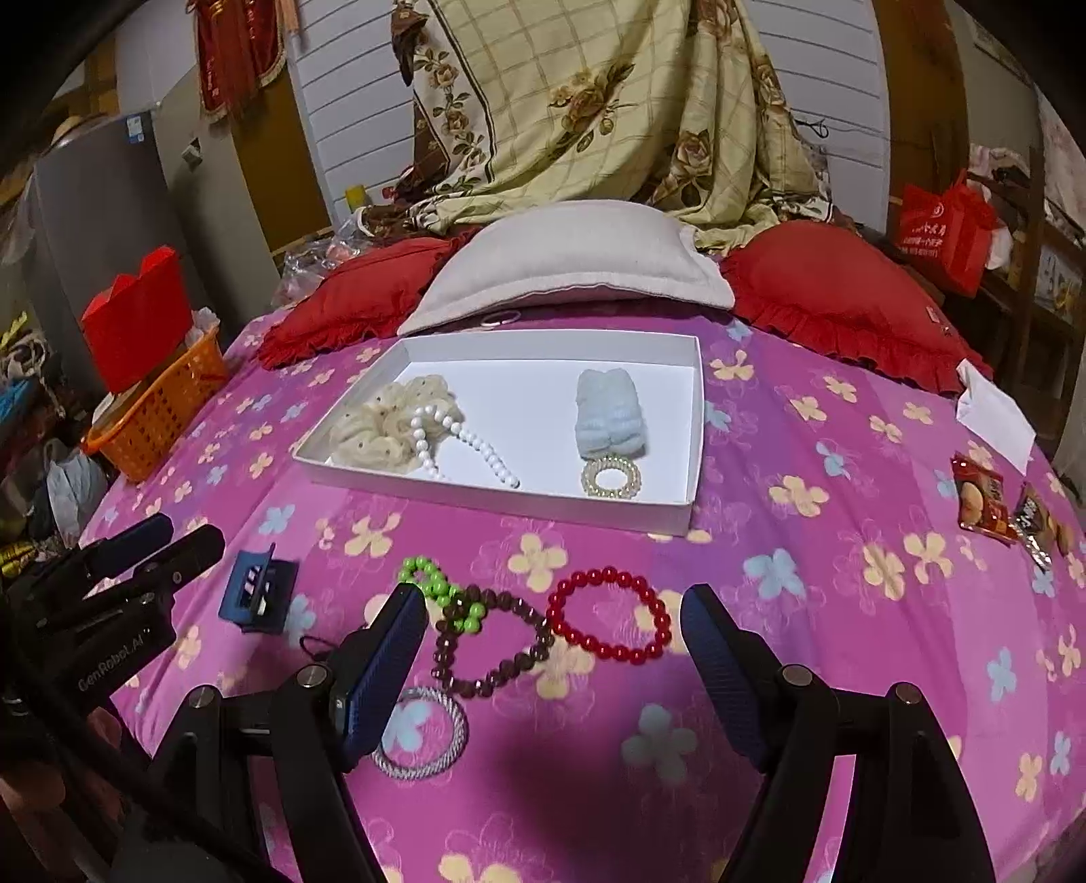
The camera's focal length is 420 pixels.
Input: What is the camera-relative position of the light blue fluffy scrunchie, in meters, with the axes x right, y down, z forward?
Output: 0.044, -0.052, 0.292
